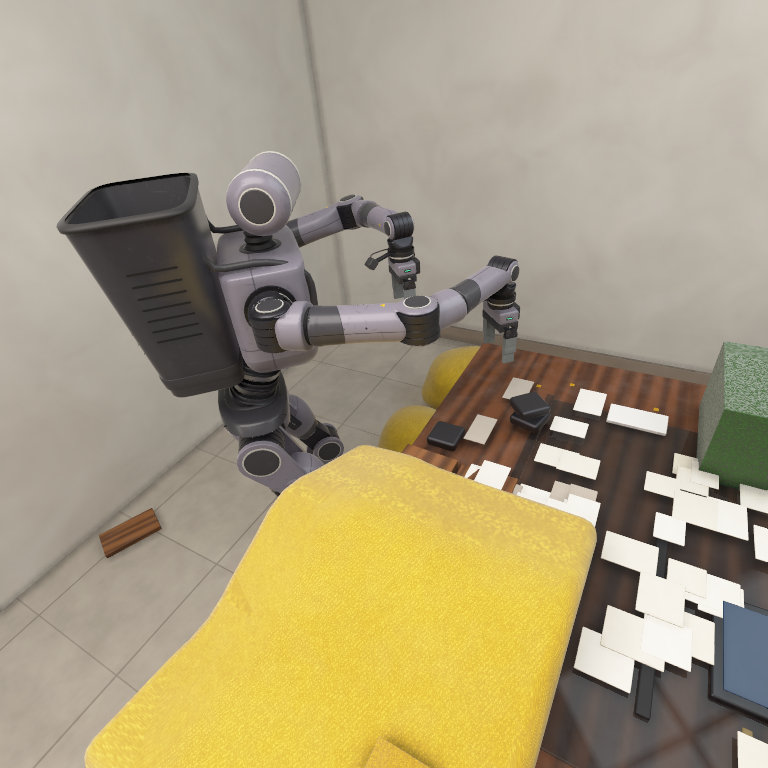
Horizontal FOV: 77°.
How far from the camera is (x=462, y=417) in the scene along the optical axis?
1252 millimetres

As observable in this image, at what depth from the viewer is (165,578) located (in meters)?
1.833

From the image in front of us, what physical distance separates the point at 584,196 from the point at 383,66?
117.5cm

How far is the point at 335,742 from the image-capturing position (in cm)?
63.0

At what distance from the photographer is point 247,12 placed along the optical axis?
2.131 m

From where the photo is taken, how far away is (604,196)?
2.219 meters

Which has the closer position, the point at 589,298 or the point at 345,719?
the point at 345,719

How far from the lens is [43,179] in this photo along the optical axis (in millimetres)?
1588

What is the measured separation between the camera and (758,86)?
5.827 ft

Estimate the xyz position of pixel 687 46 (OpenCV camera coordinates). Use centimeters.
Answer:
(114.2, -127.0, 180.9)

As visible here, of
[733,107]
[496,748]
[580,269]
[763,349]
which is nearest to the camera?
[496,748]

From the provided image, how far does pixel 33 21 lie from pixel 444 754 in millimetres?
2133

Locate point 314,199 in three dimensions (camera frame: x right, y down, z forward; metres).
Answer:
(-0.407, -1.081, 2.816)

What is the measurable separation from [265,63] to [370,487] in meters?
2.275

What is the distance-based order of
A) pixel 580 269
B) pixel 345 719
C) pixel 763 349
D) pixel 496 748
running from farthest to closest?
pixel 580 269
pixel 763 349
pixel 345 719
pixel 496 748

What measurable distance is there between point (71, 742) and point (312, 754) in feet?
4.214

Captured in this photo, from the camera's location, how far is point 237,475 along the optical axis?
2247 millimetres

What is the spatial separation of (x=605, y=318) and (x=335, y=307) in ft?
6.650

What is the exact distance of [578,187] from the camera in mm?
2251

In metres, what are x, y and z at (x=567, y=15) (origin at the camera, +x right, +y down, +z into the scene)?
(0.736, -1.479, 1.929)

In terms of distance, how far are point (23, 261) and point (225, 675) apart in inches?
60.80

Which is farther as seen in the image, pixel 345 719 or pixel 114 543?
pixel 114 543

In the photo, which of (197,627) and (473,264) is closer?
(197,627)
